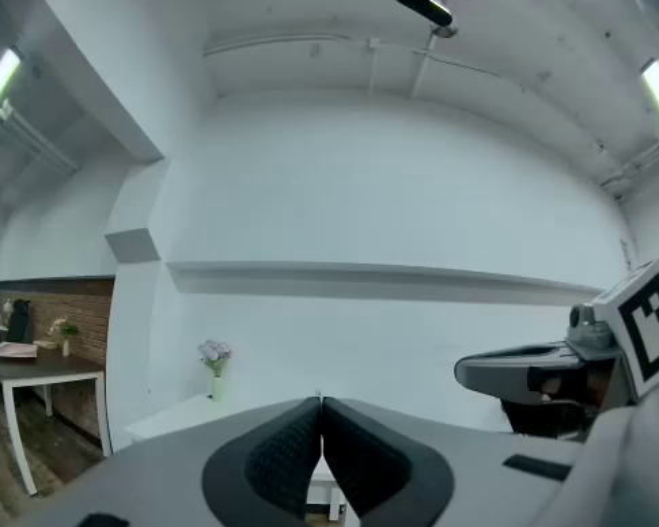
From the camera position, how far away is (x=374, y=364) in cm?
100.1

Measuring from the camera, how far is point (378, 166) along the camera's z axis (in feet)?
4.04

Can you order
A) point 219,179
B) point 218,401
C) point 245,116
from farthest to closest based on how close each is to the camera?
point 245,116, point 219,179, point 218,401

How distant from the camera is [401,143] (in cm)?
131.6

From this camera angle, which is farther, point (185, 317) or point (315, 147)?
point (315, 147)

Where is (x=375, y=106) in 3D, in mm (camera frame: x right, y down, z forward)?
(371, -1257, 1458)

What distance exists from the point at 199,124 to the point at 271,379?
1963 millimetres

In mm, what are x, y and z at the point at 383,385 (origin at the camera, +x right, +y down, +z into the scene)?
(301, 644, 965)

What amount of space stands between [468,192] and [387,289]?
85.4 cm

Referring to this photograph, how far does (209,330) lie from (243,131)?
140.8 centimetres

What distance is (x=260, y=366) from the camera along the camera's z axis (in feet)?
3.19

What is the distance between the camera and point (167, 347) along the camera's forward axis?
92.1cm

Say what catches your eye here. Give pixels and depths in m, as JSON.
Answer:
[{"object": "table", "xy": [173, 417], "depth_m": 0.521}]

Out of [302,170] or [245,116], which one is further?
[245,116]

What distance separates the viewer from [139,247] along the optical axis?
0.91 metres

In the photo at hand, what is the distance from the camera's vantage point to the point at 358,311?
3.597 feet

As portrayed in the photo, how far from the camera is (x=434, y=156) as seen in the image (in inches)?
50.82

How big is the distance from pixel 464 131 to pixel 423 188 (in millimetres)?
877
